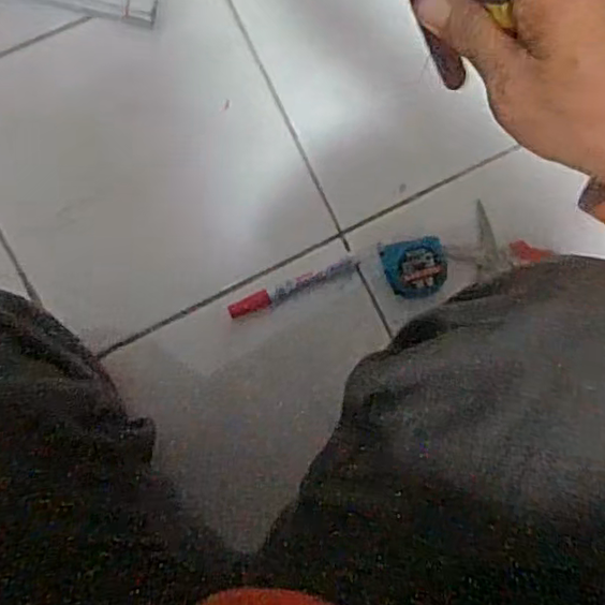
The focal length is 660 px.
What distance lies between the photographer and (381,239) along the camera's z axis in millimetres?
686

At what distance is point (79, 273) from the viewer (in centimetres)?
64.2

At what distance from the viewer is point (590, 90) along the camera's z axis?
0.253m

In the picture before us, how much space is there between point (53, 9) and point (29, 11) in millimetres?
22

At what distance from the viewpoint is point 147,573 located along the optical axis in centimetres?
30.1

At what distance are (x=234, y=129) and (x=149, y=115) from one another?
0.283ft

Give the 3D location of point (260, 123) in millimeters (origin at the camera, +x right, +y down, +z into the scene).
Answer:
(-44, -184, 662)

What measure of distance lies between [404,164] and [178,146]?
236mm

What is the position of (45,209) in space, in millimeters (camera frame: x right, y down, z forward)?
(-252, -92, 636)

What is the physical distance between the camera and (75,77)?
0.633m

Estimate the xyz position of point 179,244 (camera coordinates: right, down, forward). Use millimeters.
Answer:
(-125, -60, 662)

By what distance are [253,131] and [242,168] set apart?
40 millimetres

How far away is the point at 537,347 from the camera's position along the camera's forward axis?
356 mm

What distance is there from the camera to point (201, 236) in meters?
0.665

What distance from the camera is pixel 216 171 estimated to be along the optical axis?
66.2cm

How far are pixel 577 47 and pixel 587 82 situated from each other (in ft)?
0.047

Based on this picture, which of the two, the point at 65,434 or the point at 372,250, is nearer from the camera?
the point at 65,434

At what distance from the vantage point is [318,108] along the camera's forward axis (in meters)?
0.674

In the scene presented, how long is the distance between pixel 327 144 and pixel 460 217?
0.162m

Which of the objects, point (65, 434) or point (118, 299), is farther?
point (118, 299)

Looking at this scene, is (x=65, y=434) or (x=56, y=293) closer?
(x=65, y=434)
